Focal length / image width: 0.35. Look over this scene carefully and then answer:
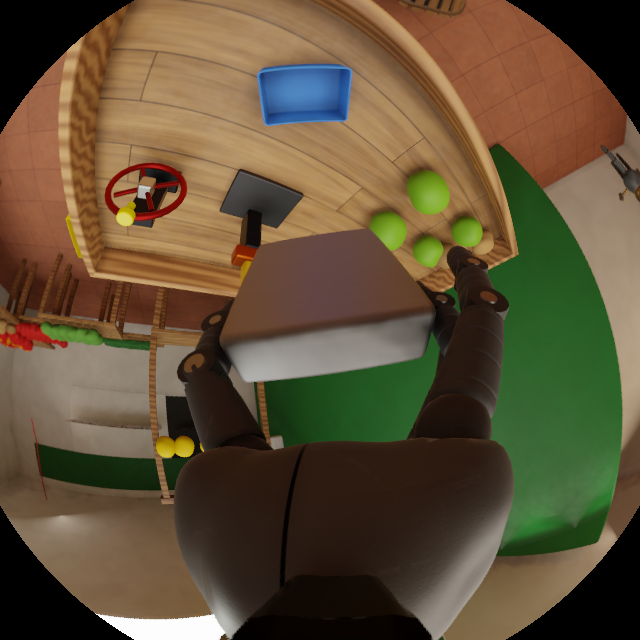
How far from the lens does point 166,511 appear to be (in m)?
1.82

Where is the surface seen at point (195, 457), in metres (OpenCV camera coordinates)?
(-0.031, 0.034, 0.042)

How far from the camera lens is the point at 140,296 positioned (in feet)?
7.61

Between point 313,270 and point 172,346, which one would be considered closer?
point 313,270

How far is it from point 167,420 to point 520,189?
5065mm

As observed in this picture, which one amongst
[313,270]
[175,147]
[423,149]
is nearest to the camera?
[313,270]

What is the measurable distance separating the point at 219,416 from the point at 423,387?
1597 millimetres

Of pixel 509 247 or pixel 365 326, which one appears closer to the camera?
pixel 365 326

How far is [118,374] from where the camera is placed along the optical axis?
2585 millimetres

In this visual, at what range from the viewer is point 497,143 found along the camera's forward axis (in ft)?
3.01

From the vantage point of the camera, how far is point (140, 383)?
9.208ft

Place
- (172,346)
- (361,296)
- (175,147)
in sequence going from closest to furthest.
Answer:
1. (361,296)
2. (175,147)
3. (172,346)

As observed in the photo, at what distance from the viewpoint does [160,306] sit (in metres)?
1.65

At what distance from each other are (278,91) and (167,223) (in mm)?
511

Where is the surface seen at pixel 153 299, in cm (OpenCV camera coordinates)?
(-229.6, -28.3, 247.1)

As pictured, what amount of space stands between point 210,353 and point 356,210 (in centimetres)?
69.5

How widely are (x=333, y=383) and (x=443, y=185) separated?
1.96 meters

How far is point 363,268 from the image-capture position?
4.72 inches

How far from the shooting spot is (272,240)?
0.75 meters

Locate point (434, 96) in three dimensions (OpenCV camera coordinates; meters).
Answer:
(0.232, -0.452, 0.242)

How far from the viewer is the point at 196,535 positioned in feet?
0.08

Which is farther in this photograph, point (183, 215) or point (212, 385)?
point (183, 215)

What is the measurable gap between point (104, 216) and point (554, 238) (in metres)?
2.09
